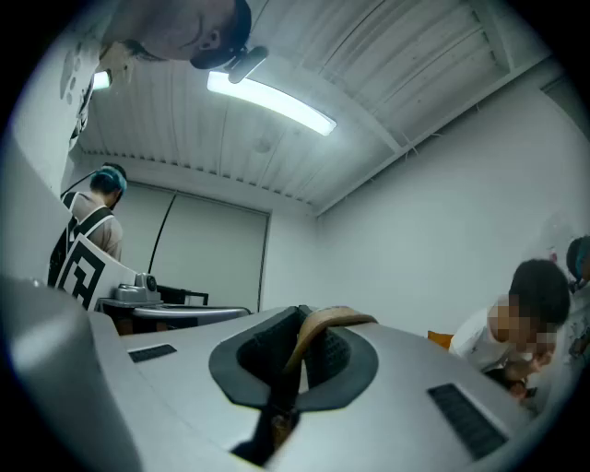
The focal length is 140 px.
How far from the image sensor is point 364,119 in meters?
1.280

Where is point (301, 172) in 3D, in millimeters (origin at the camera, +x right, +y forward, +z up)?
(71, 2359, 1121)

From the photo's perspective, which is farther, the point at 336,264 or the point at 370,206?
the point at 336,264

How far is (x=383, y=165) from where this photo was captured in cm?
182.0

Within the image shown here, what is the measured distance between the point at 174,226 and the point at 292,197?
94.24 inches

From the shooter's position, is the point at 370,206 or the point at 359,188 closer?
the point at 370,206

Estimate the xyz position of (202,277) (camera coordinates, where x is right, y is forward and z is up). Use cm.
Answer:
(-159.2, 201.7, -70.2)

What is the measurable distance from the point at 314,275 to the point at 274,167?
7.109ft

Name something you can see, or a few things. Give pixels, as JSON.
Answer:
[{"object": "strap", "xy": [324, 320]}]

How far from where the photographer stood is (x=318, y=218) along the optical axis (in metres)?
3.251

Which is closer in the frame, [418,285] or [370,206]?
[418,285]

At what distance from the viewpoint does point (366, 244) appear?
2030 millimetres

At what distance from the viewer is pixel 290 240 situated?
108.67 inches

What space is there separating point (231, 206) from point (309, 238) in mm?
1724

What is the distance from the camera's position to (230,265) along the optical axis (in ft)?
7.500

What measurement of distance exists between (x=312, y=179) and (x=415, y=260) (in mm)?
2074

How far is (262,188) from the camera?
9.038 ft

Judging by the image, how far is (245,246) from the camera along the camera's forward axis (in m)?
2.517
